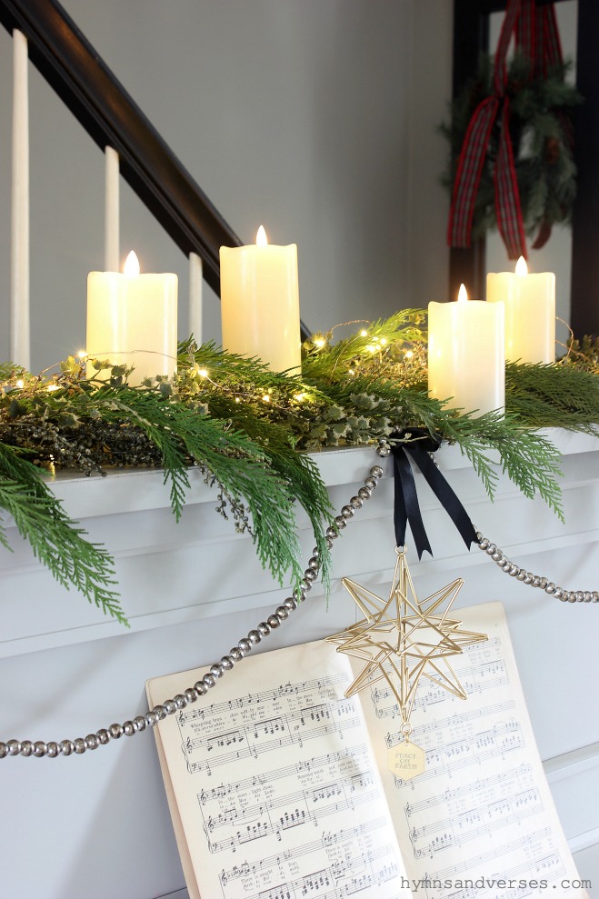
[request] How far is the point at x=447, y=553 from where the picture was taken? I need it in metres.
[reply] 1.2
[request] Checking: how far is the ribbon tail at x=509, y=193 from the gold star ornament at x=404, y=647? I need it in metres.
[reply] 1.8
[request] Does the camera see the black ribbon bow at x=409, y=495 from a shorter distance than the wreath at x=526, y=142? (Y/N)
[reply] Y
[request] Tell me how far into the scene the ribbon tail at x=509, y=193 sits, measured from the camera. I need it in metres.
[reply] 2.8
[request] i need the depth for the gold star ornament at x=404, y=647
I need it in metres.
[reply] 1.1
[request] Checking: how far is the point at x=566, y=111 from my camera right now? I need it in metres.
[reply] 2.7
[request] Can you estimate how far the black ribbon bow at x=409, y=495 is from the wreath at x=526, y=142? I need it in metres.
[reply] 1.9
